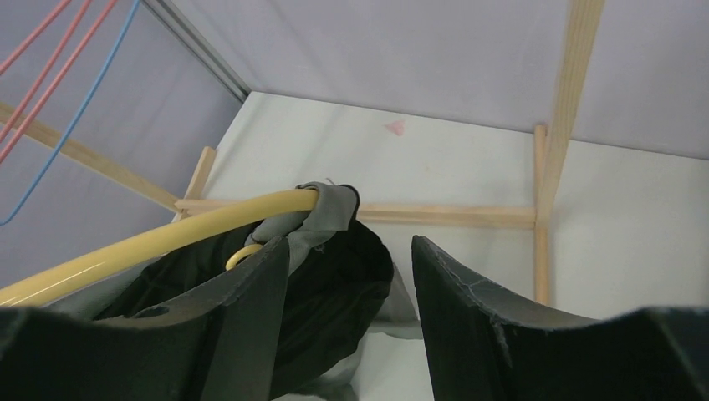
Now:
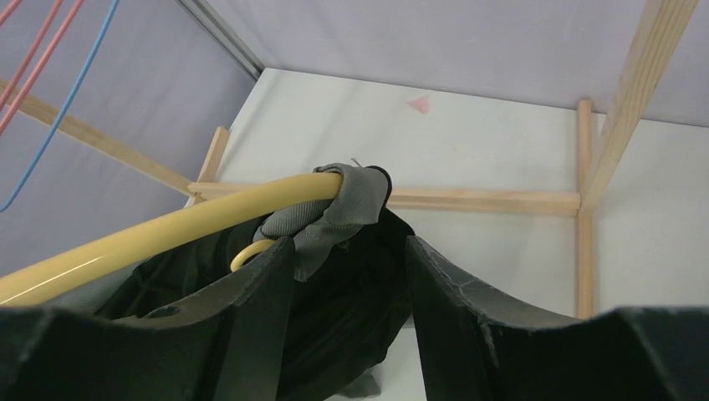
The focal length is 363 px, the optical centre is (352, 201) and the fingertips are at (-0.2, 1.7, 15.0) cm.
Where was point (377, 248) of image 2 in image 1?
[349, 253]
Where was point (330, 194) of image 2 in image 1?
[308, 206]
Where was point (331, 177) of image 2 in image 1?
[309, 193]
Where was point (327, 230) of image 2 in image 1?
[306, 236]
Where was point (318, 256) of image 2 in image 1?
[298, 258]
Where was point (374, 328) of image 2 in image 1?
[346, 322]
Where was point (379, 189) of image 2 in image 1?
[348, 203]
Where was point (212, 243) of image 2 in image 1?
[210, 246]
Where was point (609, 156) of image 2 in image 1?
[550, 175]
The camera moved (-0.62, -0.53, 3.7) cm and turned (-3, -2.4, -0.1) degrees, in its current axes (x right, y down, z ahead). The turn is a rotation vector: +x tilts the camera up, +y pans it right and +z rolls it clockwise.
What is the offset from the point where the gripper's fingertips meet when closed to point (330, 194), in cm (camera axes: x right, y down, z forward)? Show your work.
Match in image 1: (308, 206)
Lens distortion: small
Without the rotation = (308, 206) rotated by (3, 2.4, 0.1) degrees = (323, 187)
Parallax in x = 323 − 330 = -7 px, too small to triangulate
Depth ≈ 14.4 cm
Right of the camera = (x − centre x) × depth / focal length = (330 − 352) × 14.4 / 363 = -0.9 cm
Down from the camera = (y − centre y) × depth / focal length = (194 − 201) × 14.4 / 363 = -0.3 cm
From the fingertips = (right, down, depth) − fingertips = (-0.9, -0.3, 14.4) − (-0.2, 1.7, 15.0) = (-0.7, -2.0, -0.6) cm
Between the fingers? maybe
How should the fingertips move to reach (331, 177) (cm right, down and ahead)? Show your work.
Match in image 1: (309, 193)
Lens distortion: small
Without the rotation = (309, 193) rotated by (3, 2.4, 0.1) degrees = (324, 174)
Parallax in x = 324 − 331 = -7 px, too small to triangulate
Depth ≈ 14.5 cm
Right of the camera = (x − centre x) × depth / focal length = (331 − 352) × 14.5 / 363 = -0.8 cm
Down from the camera = (y − centre y) × depth / focal length = (177 − 201) × 14.5 / 363 = -1.0 cm
From the fingertips = (right, down, depth) − fingertips = (-0.8, -1.0, 14.5) − (-0.2, 1.7, 15.0) = (-0.6, -2.7, -0.5) cm
Between the fingers? no
